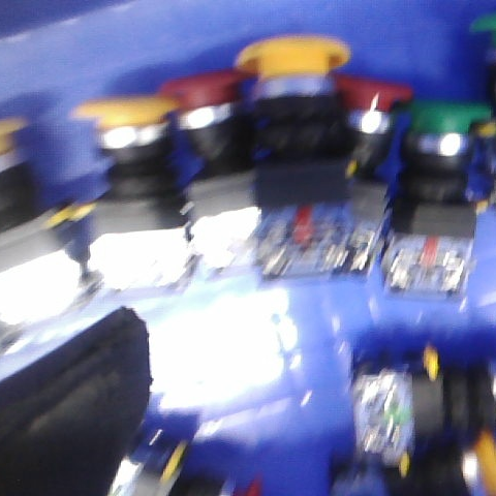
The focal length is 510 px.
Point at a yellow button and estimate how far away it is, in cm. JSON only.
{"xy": [284, 56], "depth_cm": 16.7}
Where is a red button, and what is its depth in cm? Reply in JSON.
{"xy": [363, 93], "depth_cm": 18.6}
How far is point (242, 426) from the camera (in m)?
0.242
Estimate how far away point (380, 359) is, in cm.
23.5
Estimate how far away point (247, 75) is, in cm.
18.9
